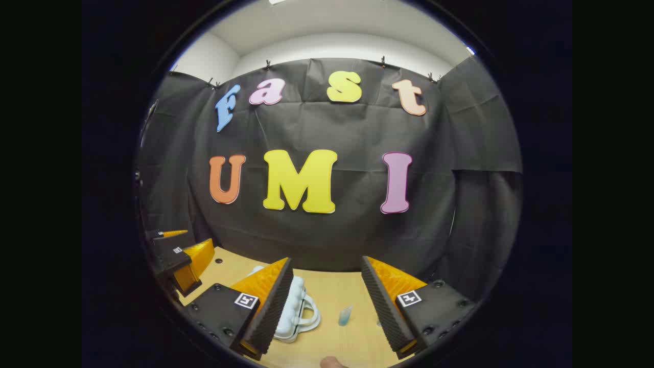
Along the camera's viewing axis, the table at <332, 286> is six hundred eighty-eight millimetres out.
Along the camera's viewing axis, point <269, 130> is seven hundred fifty-five millimetres out.
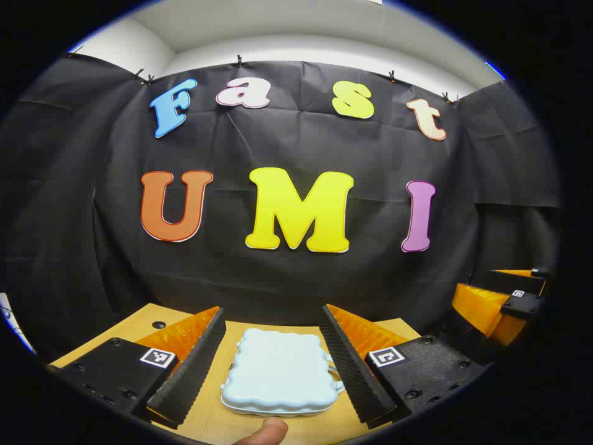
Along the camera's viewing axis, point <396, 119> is six hundred fifty-three millimetres out.
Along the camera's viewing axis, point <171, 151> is five hundred sixty-seven millimetres out.
